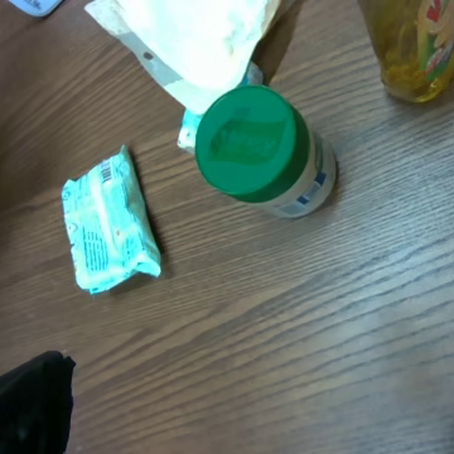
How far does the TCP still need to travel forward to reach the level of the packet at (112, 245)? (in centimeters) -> Approx. 23.0 cm.
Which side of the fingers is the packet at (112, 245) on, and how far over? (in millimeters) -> Something like 147 mm to the left.
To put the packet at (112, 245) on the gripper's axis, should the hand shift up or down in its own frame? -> Move the gripper down.
